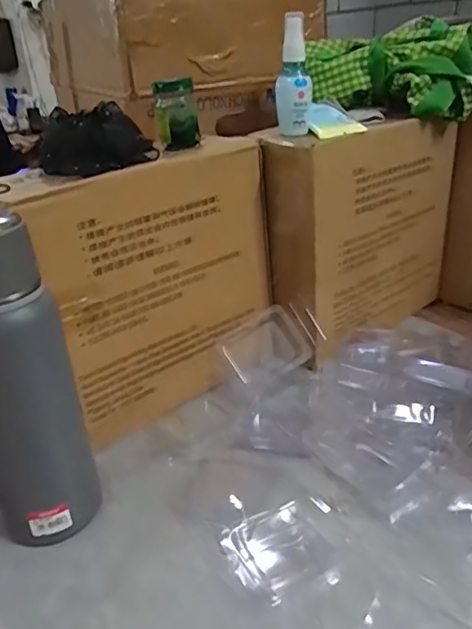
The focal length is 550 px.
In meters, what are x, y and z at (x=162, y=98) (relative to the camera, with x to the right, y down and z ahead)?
(-0.076, -0.224, 0.565)

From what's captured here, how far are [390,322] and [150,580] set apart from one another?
0.47 m

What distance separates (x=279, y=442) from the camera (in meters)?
0.57

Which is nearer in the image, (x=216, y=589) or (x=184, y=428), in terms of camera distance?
(x=216, y=589)

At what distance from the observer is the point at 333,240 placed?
62.3 cm

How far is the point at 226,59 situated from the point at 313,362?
45.2cm

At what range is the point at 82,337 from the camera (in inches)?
20.80

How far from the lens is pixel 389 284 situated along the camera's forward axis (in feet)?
2.41

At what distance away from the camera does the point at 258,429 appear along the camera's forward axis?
0.59 metres

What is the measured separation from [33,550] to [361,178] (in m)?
0.49

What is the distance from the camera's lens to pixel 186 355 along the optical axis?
62.1 cm

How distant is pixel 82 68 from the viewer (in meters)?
0.98

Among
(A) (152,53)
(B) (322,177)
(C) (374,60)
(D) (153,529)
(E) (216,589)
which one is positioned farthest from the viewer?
(A) (152,53)

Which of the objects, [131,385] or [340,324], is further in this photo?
[340,324]

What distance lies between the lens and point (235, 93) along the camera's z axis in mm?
782

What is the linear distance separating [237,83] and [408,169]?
291 millimetres

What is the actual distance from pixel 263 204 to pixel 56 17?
0.71 metres

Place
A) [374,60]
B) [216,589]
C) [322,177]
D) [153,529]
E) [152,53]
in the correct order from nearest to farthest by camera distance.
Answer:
[216,589] < [153,529] < [322,177] < [374,60] < [152,53]

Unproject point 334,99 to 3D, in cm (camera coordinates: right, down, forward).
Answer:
(12.3, -26.9, 68.1)

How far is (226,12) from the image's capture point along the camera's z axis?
753mm

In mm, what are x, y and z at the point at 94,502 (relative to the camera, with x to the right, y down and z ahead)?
(-127, 169, 500)

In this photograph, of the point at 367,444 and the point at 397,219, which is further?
the point at 397,219

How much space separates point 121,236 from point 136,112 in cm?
30.0
